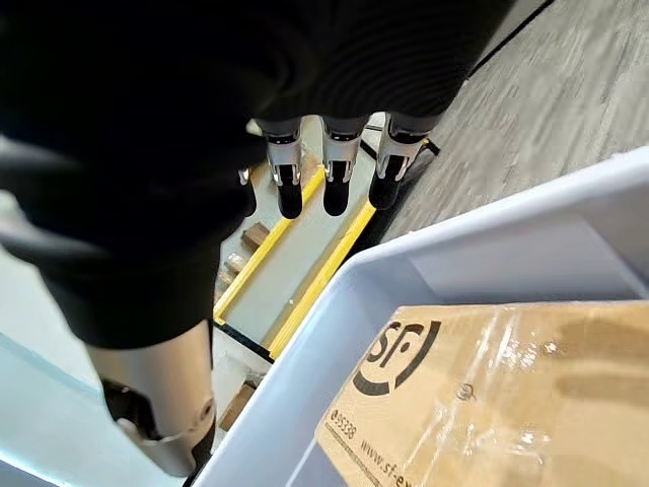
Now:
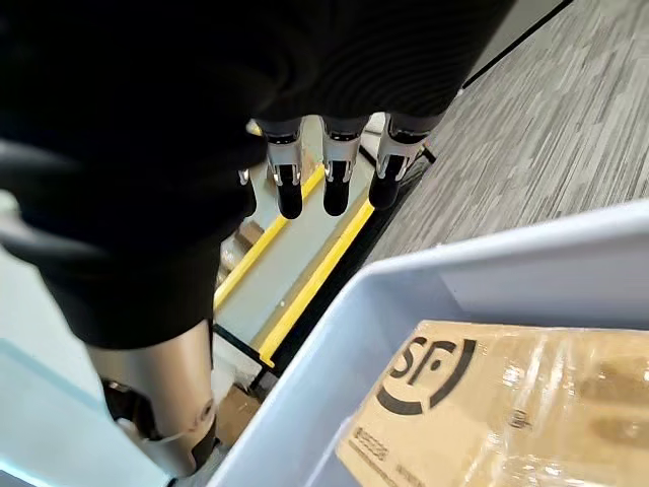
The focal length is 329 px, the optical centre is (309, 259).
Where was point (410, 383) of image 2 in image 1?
[382, 365]
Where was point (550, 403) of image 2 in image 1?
[493, 374]
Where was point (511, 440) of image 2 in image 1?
[457, 412]
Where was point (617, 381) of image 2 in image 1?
[552, 350]
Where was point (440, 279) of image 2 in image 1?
[412, 265]
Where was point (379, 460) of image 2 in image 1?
[349, 438]
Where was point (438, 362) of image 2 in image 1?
[407, 344]
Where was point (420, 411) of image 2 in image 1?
[387, 391]
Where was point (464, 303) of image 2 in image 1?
[436, 287]
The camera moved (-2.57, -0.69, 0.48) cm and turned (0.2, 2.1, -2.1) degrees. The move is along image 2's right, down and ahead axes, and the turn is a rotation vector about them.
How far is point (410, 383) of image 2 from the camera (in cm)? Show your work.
In image 1: (382, 365)
Lens distortion: small
Corrected for the turn = (382, 365) rotated by (-0.2, -2.1, 2.1) degrees = (366, 368)
Parallax in x = 366 - 410 = -44 px
Pixels from centre = 366 - 309 = 57 px
Depth = (focal length · move right - pixels from centre · move ahead) / parallax = (329 · (-2.57) - 57 · 0.48) / (-44) = (-845.53 - 27.36) / (-44) = -872.89 / (-44) = 19.8 cm
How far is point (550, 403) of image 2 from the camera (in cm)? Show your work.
In image 1: (493, 374)
Lens distortion: small
Corrected for the turn = (493, 374) rotated by (-0.2, -2.1, 2.1) degrees = (473, 379)
Parallax in x = 473 - 550 = -77 px
Pixels from centre = 473 - 309 = 164 px
Depth = (focal length · move right - pixels from centre · move ahead) / parallax = (329 · (-2.57) - 164 · 0.48) / (-77) = (-845.53 - 78.72) / (-77) = -924.25 / (-77) = 12.0 cm
